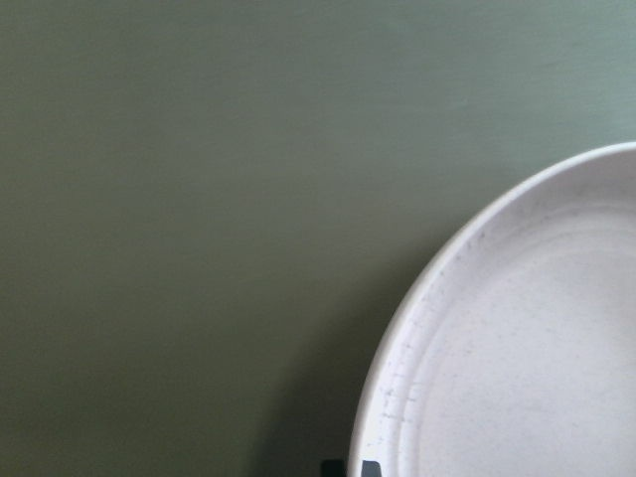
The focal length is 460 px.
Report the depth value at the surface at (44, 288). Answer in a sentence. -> I'd estimate 14.6 centimeters.
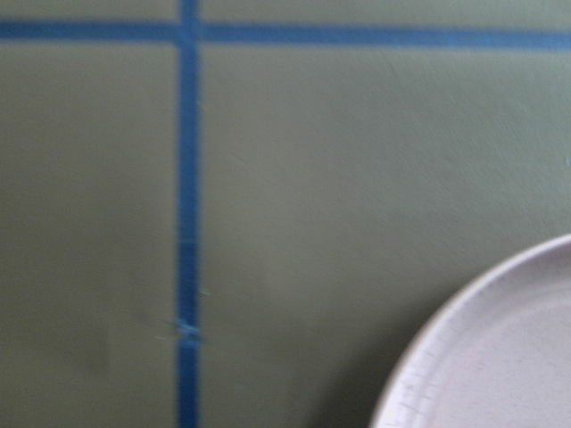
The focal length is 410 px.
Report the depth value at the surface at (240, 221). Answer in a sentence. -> I'd estimate 21.5 centimeters.
